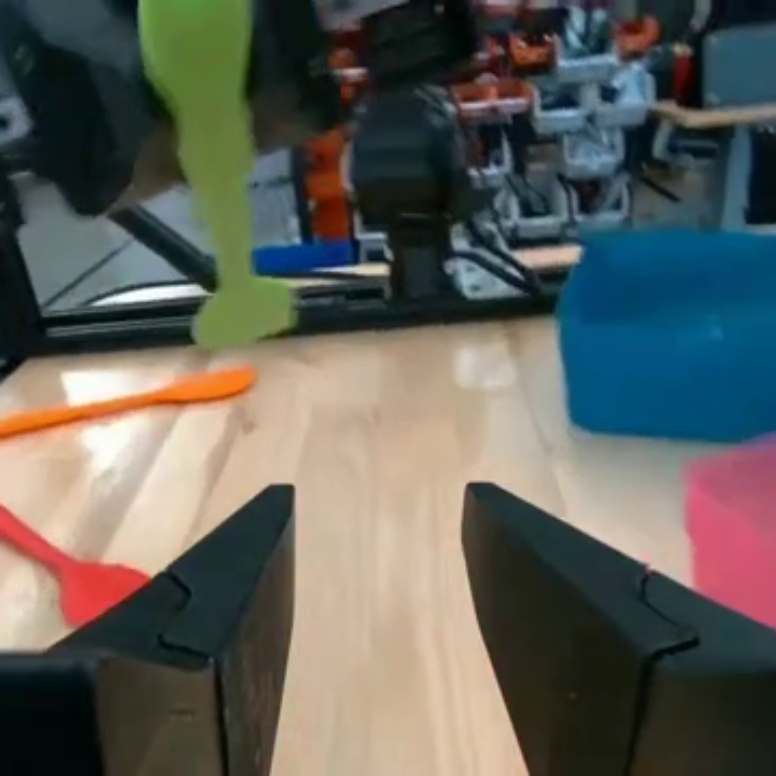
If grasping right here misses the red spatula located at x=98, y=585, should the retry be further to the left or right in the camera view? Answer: Left
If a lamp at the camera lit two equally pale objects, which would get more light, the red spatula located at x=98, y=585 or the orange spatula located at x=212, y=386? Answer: The red spatula
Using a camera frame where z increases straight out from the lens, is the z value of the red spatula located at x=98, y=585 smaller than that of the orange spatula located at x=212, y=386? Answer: Yes
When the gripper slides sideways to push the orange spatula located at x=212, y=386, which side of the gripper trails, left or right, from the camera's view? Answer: Right
